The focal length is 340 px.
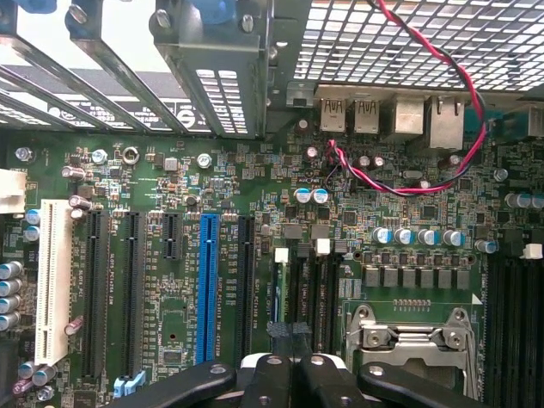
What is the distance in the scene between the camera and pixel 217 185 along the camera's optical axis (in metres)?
0.19

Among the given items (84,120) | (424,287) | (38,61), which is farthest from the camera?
(424,287)

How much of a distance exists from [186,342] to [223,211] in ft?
0.25

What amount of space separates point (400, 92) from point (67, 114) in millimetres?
160

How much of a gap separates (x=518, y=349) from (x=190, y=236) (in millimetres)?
201

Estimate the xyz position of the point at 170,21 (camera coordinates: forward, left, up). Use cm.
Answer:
(8.2, 2.5, 4.5)

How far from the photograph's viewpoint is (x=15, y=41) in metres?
0.09

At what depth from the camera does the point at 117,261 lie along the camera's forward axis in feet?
0.62

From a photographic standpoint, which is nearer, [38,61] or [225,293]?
[38,61]

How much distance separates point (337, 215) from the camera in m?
0.19

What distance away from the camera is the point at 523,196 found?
7.50 inches

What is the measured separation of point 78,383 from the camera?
0.616 ft

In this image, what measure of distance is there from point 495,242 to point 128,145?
220mm

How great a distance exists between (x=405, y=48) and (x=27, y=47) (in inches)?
4.70

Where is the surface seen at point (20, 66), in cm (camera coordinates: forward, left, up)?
(10.4, 7.8, 4.2)

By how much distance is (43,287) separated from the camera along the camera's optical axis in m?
0.17

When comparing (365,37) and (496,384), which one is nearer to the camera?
(365,37)

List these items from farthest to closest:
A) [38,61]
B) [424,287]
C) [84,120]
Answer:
[424,287] > [84,120] > [38,61]

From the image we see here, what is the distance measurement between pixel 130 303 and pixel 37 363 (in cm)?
5.3

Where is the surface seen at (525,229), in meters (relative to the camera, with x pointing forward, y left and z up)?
(0.198, -0.150, -0.015)

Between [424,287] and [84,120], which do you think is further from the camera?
[424,287]

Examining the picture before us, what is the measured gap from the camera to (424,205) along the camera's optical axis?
0.643 ft

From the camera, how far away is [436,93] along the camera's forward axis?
0.529ft
